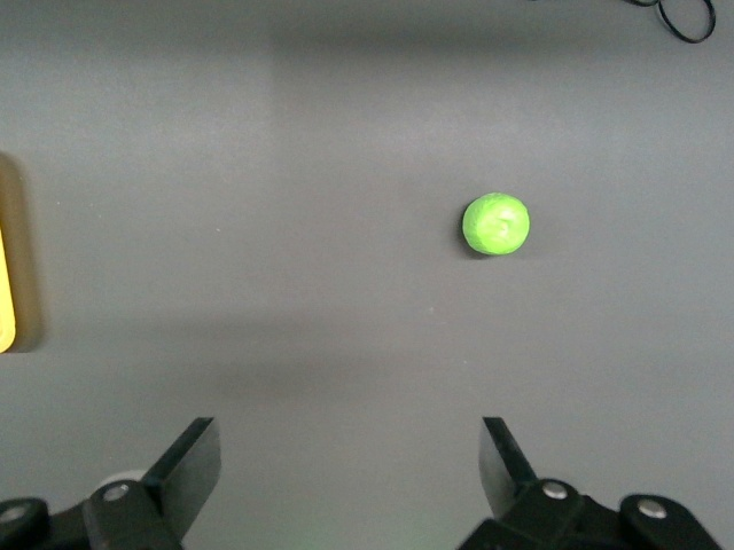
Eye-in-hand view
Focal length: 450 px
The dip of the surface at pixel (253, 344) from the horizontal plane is 0°.
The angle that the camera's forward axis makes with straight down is 10°.
